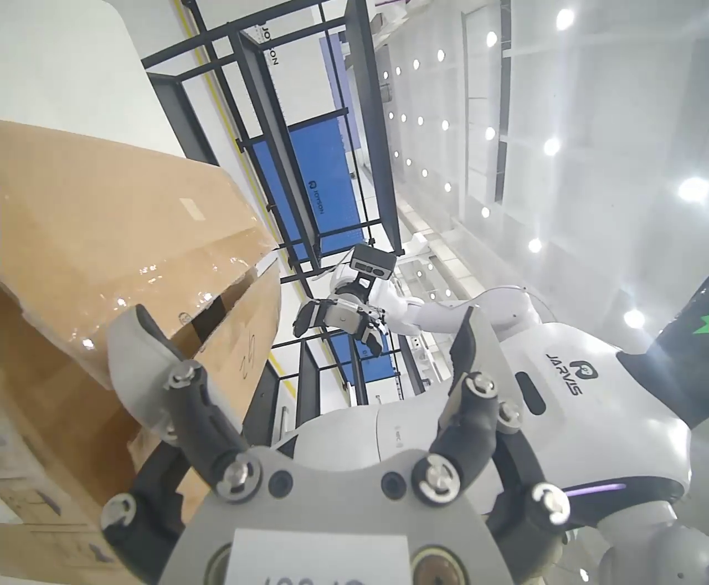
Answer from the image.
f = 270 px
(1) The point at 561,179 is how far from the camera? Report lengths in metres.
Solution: The point at 561,179 sits about 3.69 m away.
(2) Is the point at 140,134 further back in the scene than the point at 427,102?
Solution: Nope
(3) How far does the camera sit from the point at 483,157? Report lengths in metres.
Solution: 4.78 m or so.
